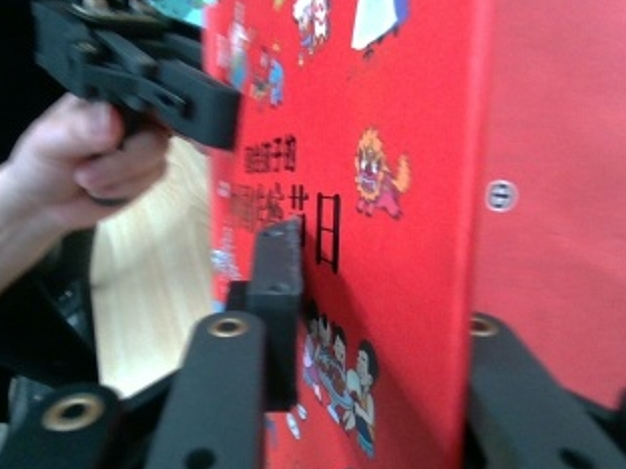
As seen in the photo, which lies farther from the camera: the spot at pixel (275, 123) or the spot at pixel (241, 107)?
The spot at pixel (241, 107)
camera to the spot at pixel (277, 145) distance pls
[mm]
125 millimetres
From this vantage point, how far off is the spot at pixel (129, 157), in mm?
214 millimetres
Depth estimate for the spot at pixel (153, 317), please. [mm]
362 millimetres
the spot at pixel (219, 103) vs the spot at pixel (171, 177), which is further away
The spot at pixel (171, 177)
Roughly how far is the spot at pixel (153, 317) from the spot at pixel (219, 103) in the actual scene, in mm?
262 millimetres
